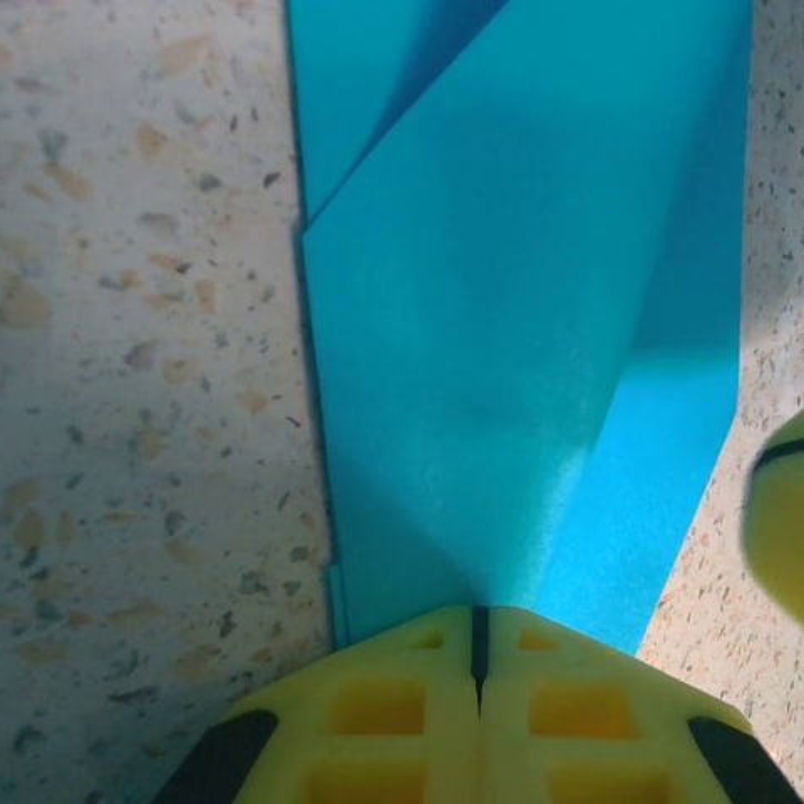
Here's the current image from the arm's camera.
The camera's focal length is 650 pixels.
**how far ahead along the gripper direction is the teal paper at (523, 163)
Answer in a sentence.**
The remaining forward travel before the fingers are even with the teal paper at (523, 163) is 16 mm.

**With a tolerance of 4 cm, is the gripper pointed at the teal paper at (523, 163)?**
no

